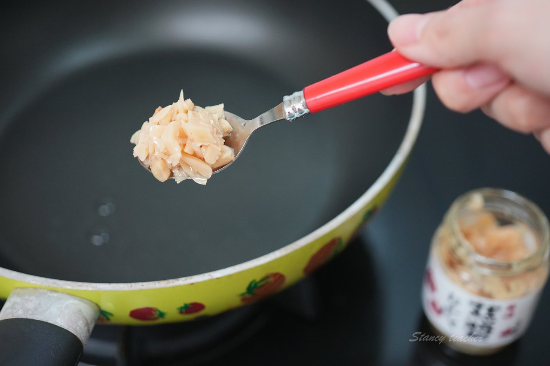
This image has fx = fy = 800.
Could you estimate how far the spoon at [329, 95] is from the camera in cm? Answer: 34.4 centimeters
In the actual world, pixel [26, 140] is how far from the spoon at [329, 95] in cm? Answer: 24.8 centimeters
Find the distance between the jar label at [473, 310] and the camera. Answer in cm. Answer: 38.1 centimeters
Which lies at a shorter distance from the camera: pixel [26, 140] or pixel [506, 104]? Answer: pixel [506, 104]
